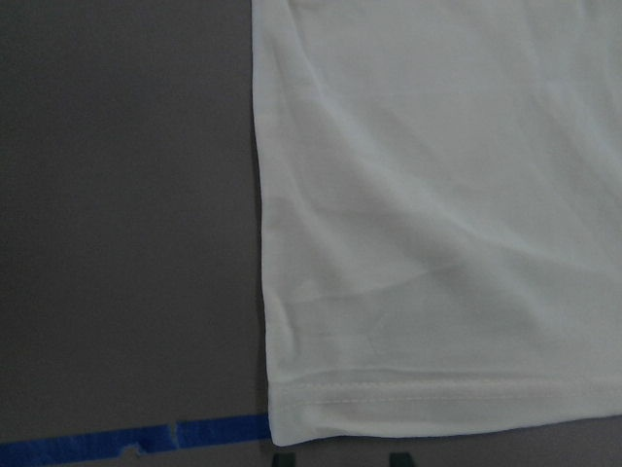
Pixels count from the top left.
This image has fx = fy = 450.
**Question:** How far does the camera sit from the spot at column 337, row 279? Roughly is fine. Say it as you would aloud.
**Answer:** Eighteen centimetres

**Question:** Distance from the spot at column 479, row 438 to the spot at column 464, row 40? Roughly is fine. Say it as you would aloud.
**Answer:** Sixteen centimetres

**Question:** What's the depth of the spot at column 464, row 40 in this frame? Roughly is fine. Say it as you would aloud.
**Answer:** Nineteen centimetres

